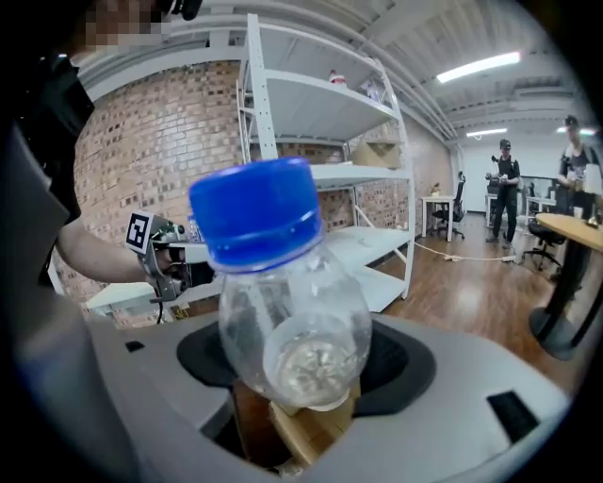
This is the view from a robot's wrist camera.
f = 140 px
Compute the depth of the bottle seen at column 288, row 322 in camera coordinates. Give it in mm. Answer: 64 mm
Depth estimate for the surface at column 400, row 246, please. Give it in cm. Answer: 201.0 cm
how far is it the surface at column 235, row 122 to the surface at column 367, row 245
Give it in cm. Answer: 128.5 cm
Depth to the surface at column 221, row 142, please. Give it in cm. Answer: 83.0 cm
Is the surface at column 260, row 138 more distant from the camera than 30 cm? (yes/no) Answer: Yes
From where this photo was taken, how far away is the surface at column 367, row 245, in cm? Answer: 80.0 cm
